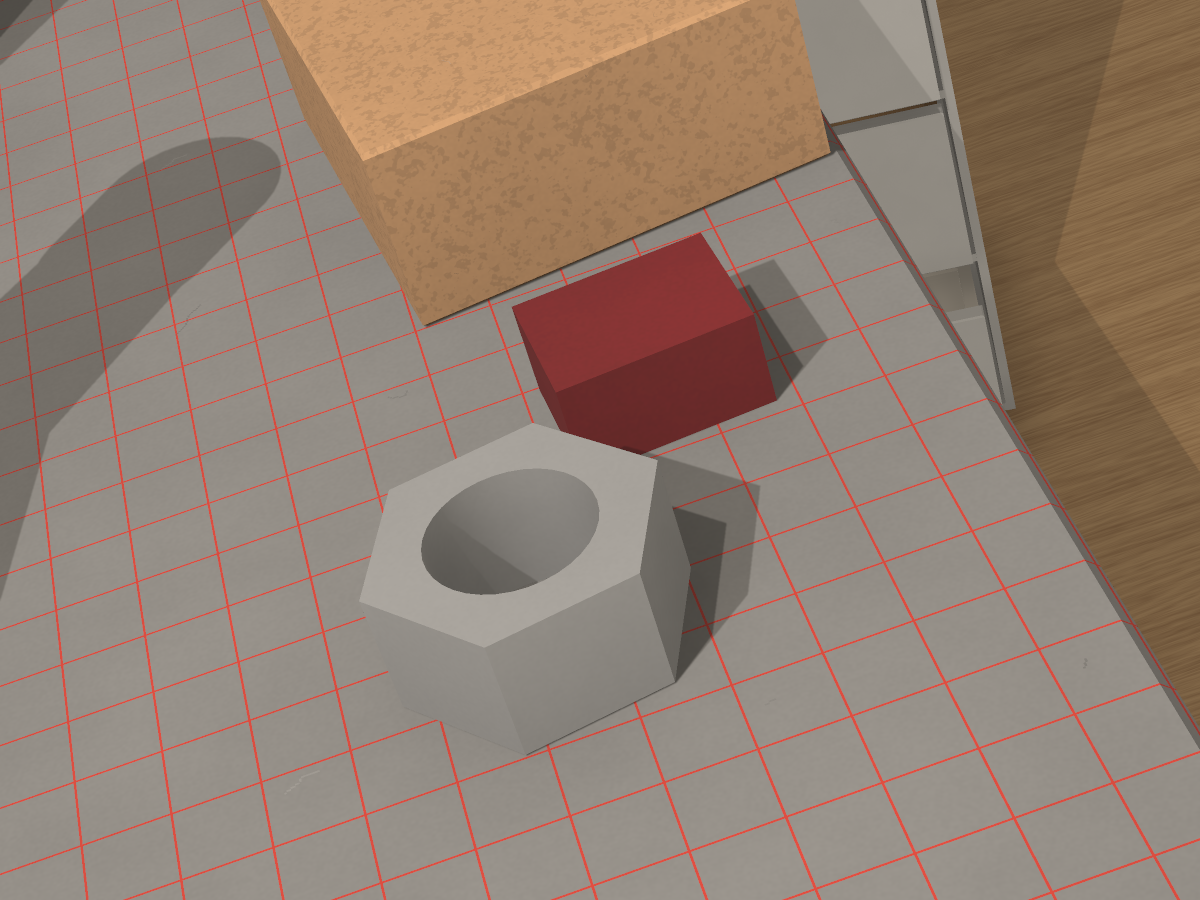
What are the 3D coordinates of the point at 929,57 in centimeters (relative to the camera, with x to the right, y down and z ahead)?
(18.7, -22.3, 153.4)

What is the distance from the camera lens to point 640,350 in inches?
15.37

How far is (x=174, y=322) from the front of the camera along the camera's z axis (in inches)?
17.99

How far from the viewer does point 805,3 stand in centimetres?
151.1

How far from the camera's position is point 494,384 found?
42.1cm

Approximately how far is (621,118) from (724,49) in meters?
0.02

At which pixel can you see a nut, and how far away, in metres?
[547, 629], 0.346 metres

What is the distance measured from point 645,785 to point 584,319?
0.269 feet

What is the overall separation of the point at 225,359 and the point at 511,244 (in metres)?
0.05

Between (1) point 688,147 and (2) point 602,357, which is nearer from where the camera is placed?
(2) point 602,357

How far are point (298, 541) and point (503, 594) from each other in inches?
2.43

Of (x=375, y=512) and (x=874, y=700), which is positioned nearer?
(x=874, y=700)

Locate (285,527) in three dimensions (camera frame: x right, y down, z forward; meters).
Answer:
(-0.047, 0.012, 0.407)

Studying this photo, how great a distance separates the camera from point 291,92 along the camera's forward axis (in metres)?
0.51

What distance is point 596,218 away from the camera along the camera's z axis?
437 mm

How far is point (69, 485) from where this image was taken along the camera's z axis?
0.43m

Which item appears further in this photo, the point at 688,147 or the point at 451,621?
the point at 688,147

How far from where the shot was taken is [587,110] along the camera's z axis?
42.5 centimetres
